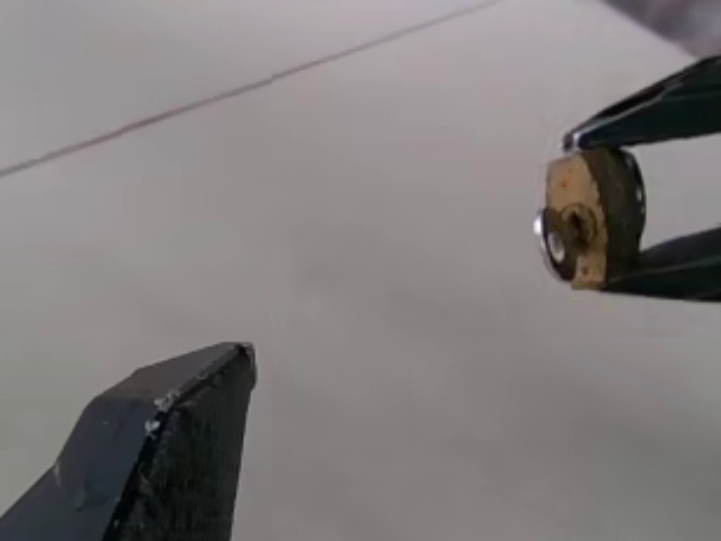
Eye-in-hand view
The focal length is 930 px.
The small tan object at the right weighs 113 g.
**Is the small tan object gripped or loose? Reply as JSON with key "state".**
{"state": "gripped"}

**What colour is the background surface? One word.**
Grey

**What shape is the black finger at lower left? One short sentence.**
It is a wedge that tapers to a blunt tip.

**The spot at (59, 504) or the spot at (111, 286): which one is nearer the camera? Use a full sentence.**
Measured from the camera, the closer of the spot at (59, 504) and the spot at (111, 286) is the spot at (59, 504).

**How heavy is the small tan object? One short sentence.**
It weighs 113 g.

**closest to cam between the spot at (562, 233) and the spot at (33, 502)? Use a full sentence.**
Between the spot at (33, 502) and the spot at (562, 233), the nearer to the camera turns out to be the spot at (33, 502).

**Need depth of the spot at (588, 218) from the camera. A rough figure will do. Use a full sentence.**
Looking through the camera, the spot at (588, 218) is about 18cm away.

